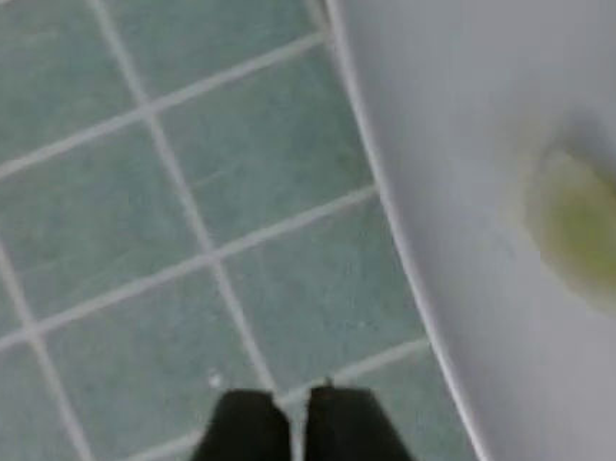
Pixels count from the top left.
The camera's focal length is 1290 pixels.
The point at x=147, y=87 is 0 millimetres above the work surface.
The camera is 314 millimetres above the work surface.
